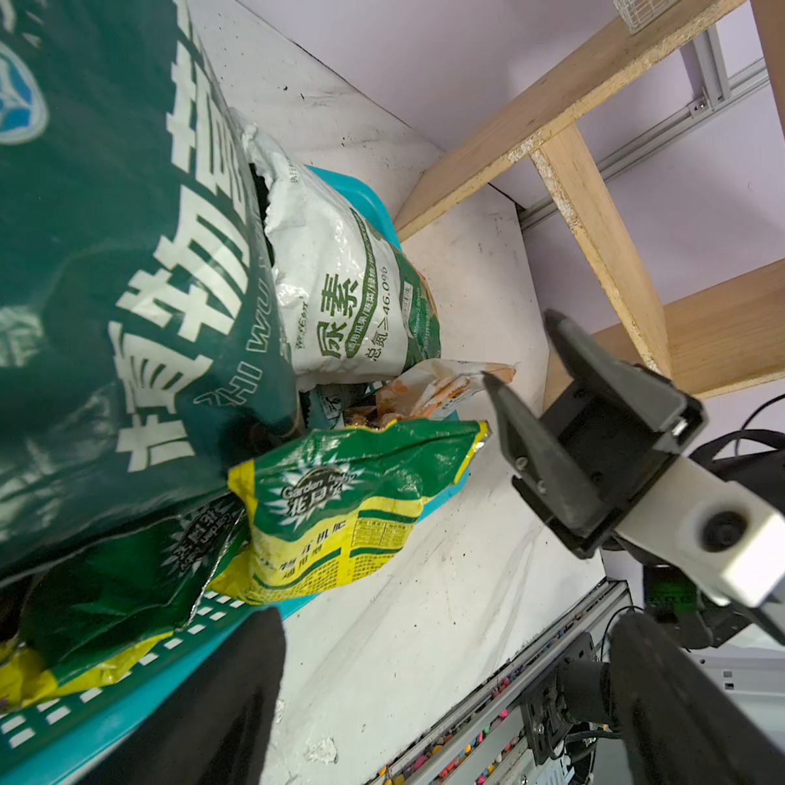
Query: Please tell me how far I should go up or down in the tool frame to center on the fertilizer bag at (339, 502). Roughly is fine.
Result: 3 centimetres down
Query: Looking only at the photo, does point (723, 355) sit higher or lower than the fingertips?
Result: Higher
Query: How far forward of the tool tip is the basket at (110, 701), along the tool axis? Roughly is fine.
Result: 4 centimetres
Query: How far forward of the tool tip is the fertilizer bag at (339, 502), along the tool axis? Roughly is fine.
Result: 7 centimetres
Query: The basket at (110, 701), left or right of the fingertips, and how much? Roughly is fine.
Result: 14 centimetres to the left
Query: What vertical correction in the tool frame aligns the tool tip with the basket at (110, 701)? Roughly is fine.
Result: 9 centimetres down
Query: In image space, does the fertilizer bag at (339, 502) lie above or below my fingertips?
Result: Above
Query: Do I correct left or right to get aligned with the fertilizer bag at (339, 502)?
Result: Left
